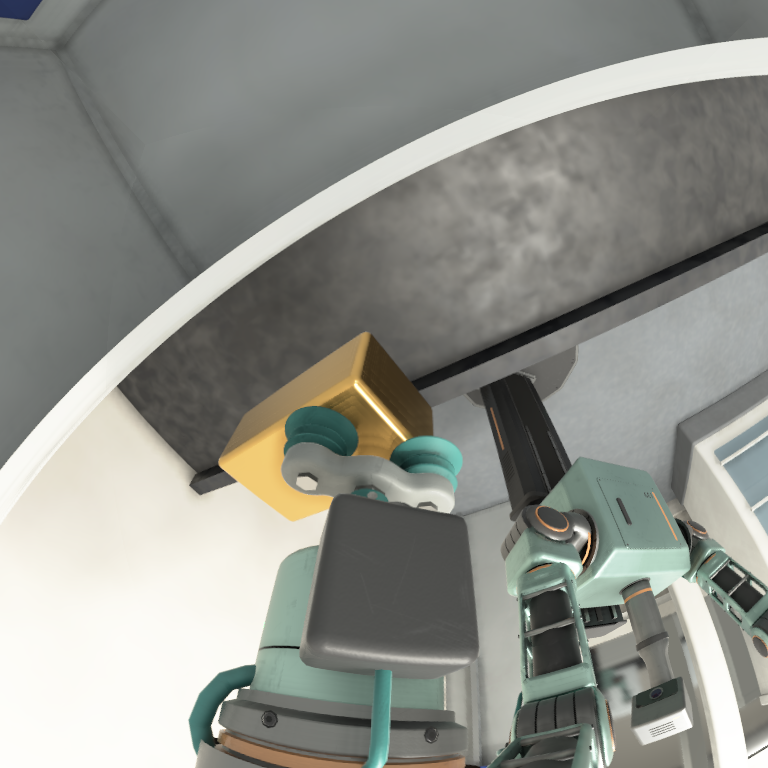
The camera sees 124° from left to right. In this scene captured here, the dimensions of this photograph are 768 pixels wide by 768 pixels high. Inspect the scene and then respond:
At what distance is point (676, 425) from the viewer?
1799 millimetres

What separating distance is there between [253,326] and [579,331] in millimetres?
537

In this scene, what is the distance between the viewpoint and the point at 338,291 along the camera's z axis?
0.531m

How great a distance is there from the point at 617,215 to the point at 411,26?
0.410 metres

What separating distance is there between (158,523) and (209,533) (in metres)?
0.151

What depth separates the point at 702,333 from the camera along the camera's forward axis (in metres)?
1.435

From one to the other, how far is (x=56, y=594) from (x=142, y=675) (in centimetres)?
23.4

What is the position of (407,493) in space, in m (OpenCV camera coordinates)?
(0.009, 0.042, 0.130)

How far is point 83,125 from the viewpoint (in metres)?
0.315

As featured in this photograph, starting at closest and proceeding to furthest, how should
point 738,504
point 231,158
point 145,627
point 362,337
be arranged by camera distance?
1. point 362,337
2. point 231,158
3. point 145,627
4. point 738,504

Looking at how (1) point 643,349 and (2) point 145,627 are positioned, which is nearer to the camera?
(2) point 145,627

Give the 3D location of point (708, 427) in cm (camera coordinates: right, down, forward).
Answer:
(210.4, 28.2, 159.6)

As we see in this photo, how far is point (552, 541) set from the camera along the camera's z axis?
45.6cm

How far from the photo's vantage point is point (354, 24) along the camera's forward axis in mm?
296

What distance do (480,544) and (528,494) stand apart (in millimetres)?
1455

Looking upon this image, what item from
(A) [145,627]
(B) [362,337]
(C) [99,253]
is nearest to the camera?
(B) [362,337]

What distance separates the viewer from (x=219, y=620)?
651 mm

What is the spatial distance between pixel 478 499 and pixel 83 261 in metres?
2.332

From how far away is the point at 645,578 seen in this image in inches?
18.35

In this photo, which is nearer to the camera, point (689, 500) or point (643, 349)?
point (643, 349)

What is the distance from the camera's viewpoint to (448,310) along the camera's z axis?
53.8 cm

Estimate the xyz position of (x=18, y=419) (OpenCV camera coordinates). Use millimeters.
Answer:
(-333, 32, 197)

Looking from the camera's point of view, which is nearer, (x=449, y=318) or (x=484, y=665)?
(x=449, y=318)
